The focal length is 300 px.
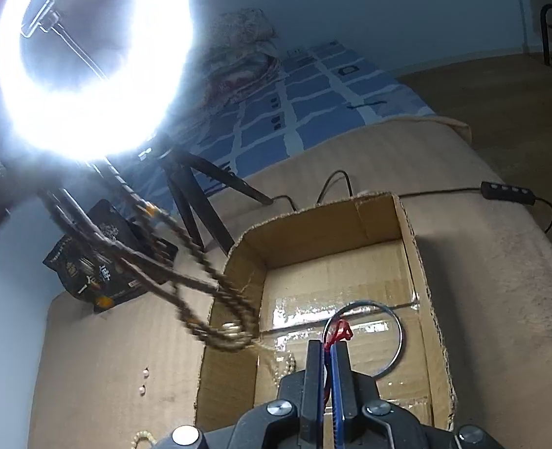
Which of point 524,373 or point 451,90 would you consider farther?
point 451,90

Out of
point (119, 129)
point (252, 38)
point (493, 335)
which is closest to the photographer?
point (493, 335)

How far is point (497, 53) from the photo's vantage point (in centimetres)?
117.8

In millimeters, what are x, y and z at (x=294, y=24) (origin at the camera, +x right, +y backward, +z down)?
(45, -1230, -982)

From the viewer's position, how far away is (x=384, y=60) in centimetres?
133.3

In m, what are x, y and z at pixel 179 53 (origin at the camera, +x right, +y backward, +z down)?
(-0.089, -0.225, -0.152)

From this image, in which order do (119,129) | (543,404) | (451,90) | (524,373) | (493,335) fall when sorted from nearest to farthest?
(543,404)
(524,373)
(493,335)
(119,129)
(451,90)

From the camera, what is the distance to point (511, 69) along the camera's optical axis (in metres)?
1.040

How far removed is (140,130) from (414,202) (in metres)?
0.313

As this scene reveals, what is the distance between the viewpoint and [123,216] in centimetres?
39.5

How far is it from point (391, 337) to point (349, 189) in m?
0.204

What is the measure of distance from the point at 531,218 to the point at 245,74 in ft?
3.152

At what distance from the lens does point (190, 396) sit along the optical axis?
0.279m

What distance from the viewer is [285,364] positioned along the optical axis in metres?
0.248

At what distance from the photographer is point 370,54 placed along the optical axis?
1.319 m

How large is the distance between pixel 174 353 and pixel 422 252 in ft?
1.013

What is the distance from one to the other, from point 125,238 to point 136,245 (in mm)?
20

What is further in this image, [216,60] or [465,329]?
[216,60]

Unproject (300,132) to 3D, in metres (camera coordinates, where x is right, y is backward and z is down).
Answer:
(0.046, -0.592, -0.188)

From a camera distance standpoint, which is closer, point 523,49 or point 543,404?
point 543,404

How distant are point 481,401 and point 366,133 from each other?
0.416m

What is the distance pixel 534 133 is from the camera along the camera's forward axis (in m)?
0.709

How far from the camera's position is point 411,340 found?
208 millimetres
